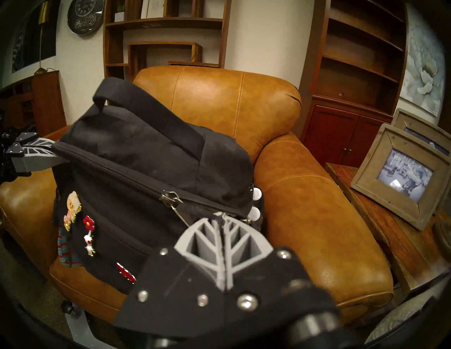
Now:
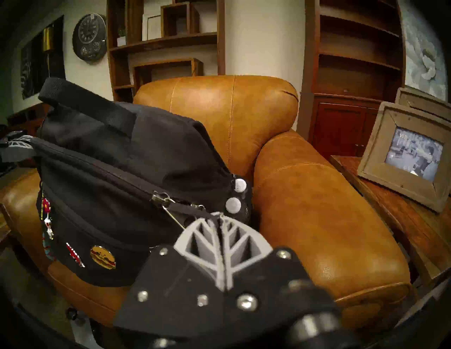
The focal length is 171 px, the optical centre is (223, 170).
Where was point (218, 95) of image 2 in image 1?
[226, 92]
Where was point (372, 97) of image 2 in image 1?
[366, 104]
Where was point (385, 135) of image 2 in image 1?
[381, 154]
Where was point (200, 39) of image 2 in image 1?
[203, 23]
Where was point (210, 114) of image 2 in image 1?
[217, 110]
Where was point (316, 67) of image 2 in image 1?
[317, 69]
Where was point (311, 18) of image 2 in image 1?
[319, 20]
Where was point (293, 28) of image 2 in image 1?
[299, 25]
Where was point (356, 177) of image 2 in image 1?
[349, 189]
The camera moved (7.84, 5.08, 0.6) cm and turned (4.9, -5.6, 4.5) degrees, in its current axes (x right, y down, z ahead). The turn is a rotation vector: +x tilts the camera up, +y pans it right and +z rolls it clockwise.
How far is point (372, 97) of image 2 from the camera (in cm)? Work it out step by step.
In image 1: (366, 104)
Lens distortion: too large to triangulate
Depth: about 144.8 cm
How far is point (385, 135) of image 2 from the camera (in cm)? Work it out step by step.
In image 1: (381, 154)
Lens distortion: too large to triangulate
Depth: about 44.0 cm
